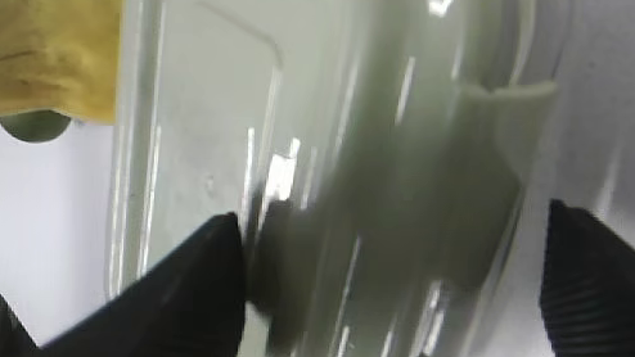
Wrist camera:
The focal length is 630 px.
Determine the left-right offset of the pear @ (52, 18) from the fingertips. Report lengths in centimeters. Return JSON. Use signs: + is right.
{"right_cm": -9.9}
